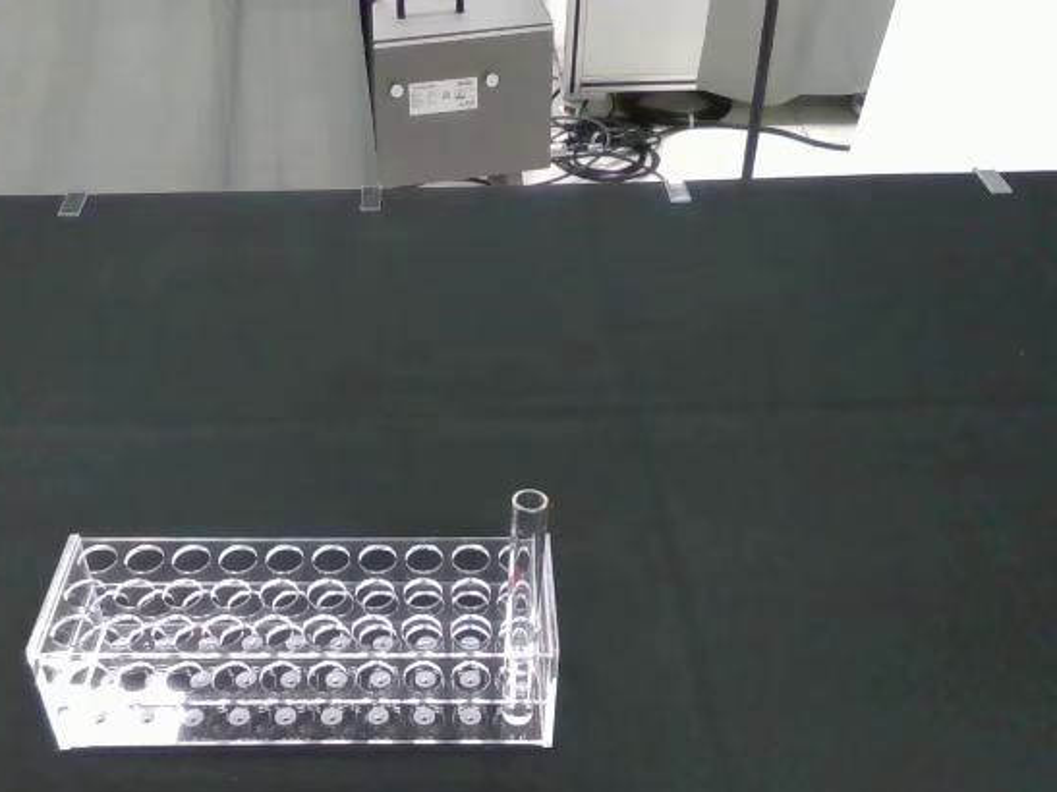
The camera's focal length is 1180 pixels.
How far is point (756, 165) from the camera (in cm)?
240.3
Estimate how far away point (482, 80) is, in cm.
183.5
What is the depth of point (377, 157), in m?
1.86
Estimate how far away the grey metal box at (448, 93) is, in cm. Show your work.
Physical span ≈ 29.1 cm
Edge pixels: (373, 93), (549, 93)
Span in the image = 549 - 373 = 176 px
Distance = focal length * physical span / span in the image = 1180 * 29.1 / 176 = 195.1 cm
